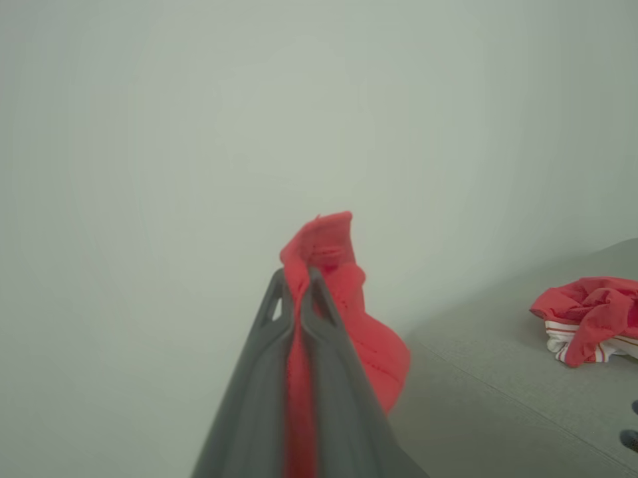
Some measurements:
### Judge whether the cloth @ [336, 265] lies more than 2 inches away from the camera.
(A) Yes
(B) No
A

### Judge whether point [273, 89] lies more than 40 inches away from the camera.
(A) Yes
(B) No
B

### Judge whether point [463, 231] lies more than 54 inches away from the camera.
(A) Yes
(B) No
B

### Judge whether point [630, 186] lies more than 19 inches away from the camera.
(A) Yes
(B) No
A

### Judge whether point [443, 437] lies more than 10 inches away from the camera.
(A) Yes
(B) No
A

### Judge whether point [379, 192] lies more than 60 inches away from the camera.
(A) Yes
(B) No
B

